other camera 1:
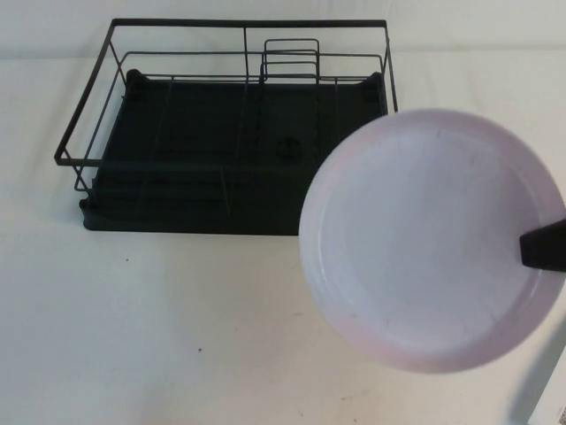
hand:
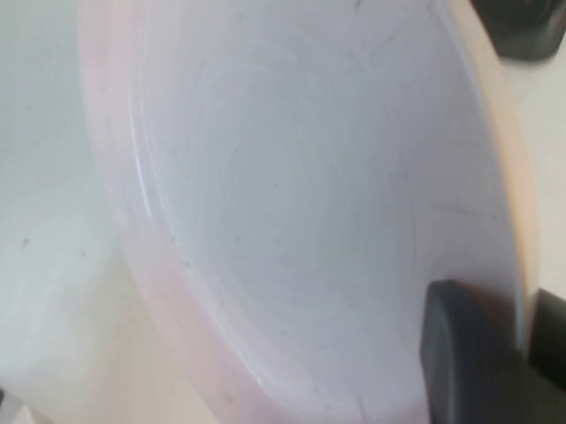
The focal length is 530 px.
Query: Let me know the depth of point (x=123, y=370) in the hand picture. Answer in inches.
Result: Approximately 18.2 inches
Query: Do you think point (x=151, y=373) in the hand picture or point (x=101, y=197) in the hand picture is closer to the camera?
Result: Point (x=151, y=373) in the hand picture
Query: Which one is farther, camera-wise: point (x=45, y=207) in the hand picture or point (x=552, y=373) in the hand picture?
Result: Point (x=45, y=207) in the hand picture
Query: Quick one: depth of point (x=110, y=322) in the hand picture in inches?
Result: Approximately 18.9 inches
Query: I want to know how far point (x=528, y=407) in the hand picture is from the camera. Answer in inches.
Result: Approximately 2.7 inches
